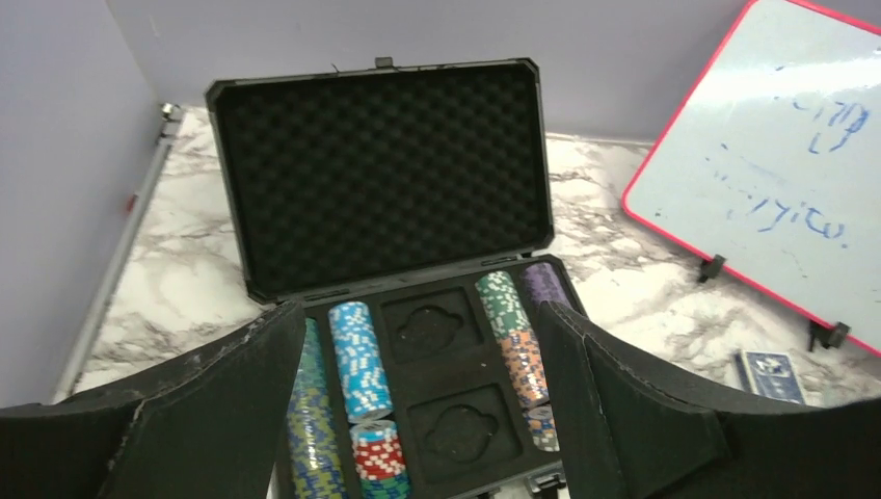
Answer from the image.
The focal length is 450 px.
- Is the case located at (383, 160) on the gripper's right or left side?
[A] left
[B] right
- [A]
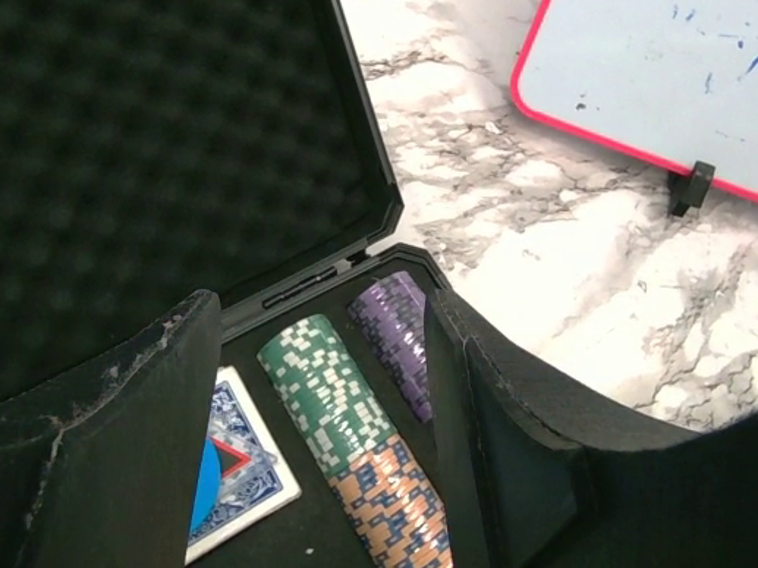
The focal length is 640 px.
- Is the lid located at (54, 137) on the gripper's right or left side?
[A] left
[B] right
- [A]
